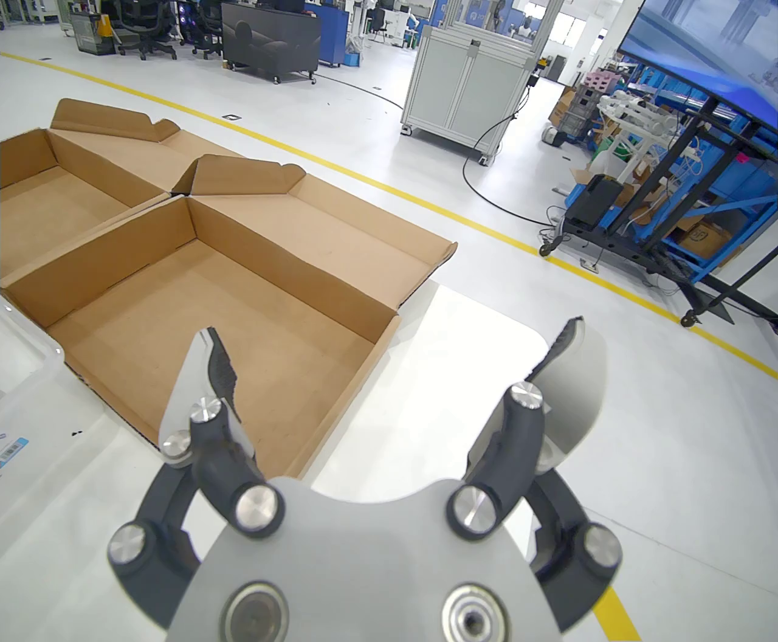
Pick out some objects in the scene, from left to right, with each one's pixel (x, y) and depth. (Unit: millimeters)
black office chair: [152, 21], 2747 mm
black office chair: [208, 20], 3016 mm
open cardboard box: [302, 281], 371 mm
blue cabinet: [334, 21], 3694 mm
black office chair: [377, 27], 6254 mm
gray metal cabinet: [467, 80], 2323 mm

